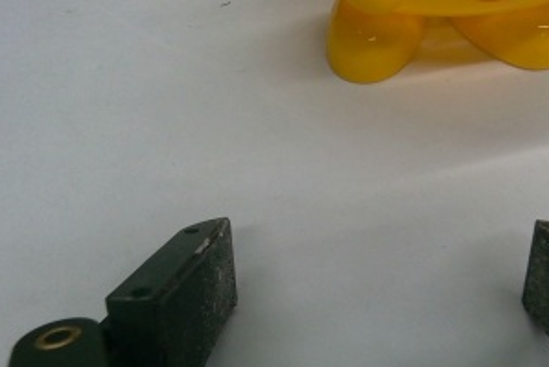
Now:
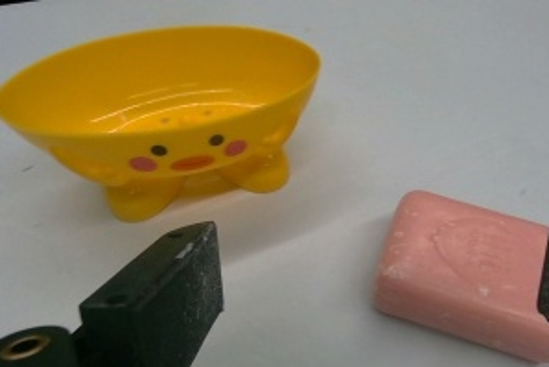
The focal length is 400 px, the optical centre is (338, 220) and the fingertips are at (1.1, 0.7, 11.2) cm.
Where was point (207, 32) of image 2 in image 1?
out of view
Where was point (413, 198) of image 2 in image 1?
out of view
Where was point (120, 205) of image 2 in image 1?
[344, 57]
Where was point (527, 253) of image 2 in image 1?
out of view
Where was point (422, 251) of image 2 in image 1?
out of view
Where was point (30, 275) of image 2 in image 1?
[237, 130]
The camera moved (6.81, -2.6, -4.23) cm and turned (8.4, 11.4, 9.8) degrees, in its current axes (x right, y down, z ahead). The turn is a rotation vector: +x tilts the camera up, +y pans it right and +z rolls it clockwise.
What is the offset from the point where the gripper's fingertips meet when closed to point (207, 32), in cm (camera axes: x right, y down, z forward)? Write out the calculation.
In image 1: out of view, so can't triangulate
Depth ≈ 18.8 cm
Right of the camera = (x − centre x) × depth / focal length = (207 − 338) × 18.8 / 400 = -6.2 cm
Down from the camera = (y − centre y) × depth / focal length = (32 − 220) × 18.8 / 400 = -8.8 cm
Offset = (right, down, depth) − fingertips = (-6.2, -8.8, 18.8) − (1.1, 0.7, 11.2) = (-7.3, -9.5, 7.6) cm
Would the fingertips close on that exact spot? no
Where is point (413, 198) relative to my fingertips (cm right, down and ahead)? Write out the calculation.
In image 1: out of view, so can't triangulate
Depth ≈ 16.6 cm
Right of the camera = (x − centre x) × depth / focal length = (413 − 338) × 16.6 / 400 = 3.1 cm
Down from the camera = (y − centre y) × depth / focal length = (198 − 220) × 16.6 / 400 = -0.9 cm
Offset = (right, down, depth) − fingertips = (3.1, -0.9, 16.6) − (1.1, 0.7, 11.2) = (2.0, -1.6, 5.4) cm
Would the fingertips close on that exact spot? no
